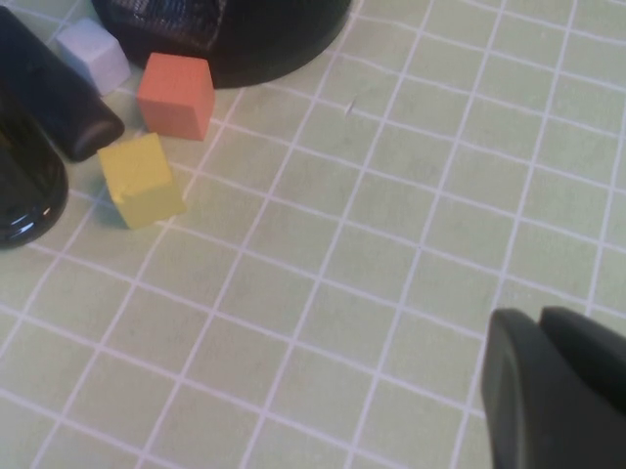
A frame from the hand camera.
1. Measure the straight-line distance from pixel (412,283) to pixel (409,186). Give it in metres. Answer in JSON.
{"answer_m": 0.065}
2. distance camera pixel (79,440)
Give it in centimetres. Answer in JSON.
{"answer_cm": 29.6}
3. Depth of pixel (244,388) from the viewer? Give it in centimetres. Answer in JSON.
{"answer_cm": 30.7}
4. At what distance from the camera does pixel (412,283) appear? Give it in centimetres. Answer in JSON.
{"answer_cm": 33.2}
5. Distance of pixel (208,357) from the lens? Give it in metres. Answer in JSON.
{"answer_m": 0.315}
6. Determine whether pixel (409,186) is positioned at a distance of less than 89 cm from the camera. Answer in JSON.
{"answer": true}
